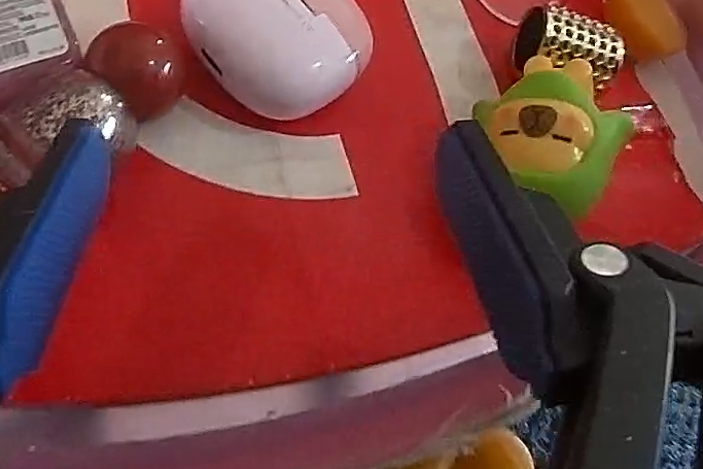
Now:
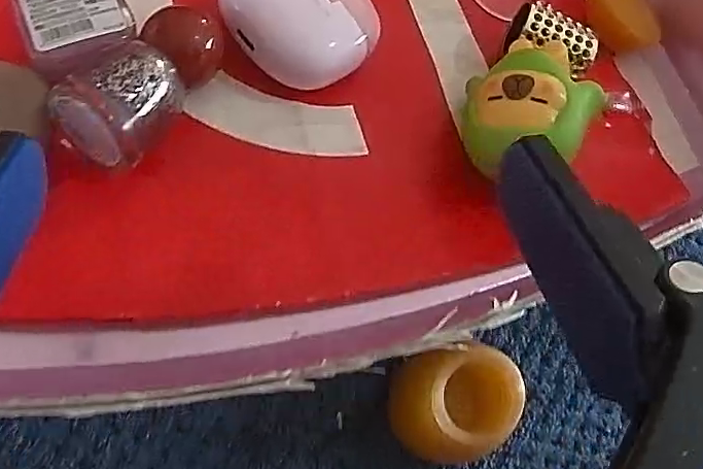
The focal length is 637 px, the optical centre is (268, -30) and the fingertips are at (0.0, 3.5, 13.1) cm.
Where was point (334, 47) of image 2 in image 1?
[317, 69]
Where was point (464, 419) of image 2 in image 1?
out of view
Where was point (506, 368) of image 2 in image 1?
[513, 449]
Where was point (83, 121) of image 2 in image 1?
[14, 172]
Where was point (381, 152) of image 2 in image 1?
[373, 191]
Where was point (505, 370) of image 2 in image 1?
[512, 452]
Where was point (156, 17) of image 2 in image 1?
[105, 36]
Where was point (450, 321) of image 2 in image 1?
[453, 425]
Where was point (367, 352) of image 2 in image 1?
[358, 468]
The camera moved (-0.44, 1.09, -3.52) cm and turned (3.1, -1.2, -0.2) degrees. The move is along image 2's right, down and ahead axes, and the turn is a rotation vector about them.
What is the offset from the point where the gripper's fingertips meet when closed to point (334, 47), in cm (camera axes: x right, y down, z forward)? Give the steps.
Match in image 1: (317, 69)
Lens distortion: small
Corrected for the turn = (317, 69) rotated by (-3.1, 1.2, 0.2) degrees = (331, 105)
Disparity in y = 105 − 47 = 58 px
Pixels from centre = 105 − (-30) = 135 px
Depth = (focal length × move down − pixels from centre × move ahead) ÷ disparity = (637 × 1.09 − 135 × (-3.52)) ÷ 58 = (694.33 − (-475.2)) ÷ 58 = 1169.53 ÷ 58 = 20.2 cm
Right of the camera = (x − centre x) × depth ÷ focal length = (334 − 268) × 20.2 ÷ 637 = 2.1 cm
Down from the camera = (y − centre y) × depth ÷ focal length = (47 − (-30)) × 20.2 ÷ 637 = 2.4 cm
From the fingertips = (right, down, depth) − fingertips = (2.1, 2.4, 20.2) − (0.0, 3.5, 13.1) = (2.1, -1.1, 7.1) cm
Between the fingers? no
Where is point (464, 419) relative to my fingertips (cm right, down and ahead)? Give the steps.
Match in image 1: out of view, so can't triangulate
Estimated depth ≈ 12.6 cm
Right of the camera ≈ 5.0 cm
Down from the camera ≈ 11.4 cm
From the fingertips = (right, down, depth) − fingertips = (5.0, 11.4, 12.6) − (0.0, 3.5, 13.1) = (5.0, 7.9, -0.5) cm
Between the fingers? no
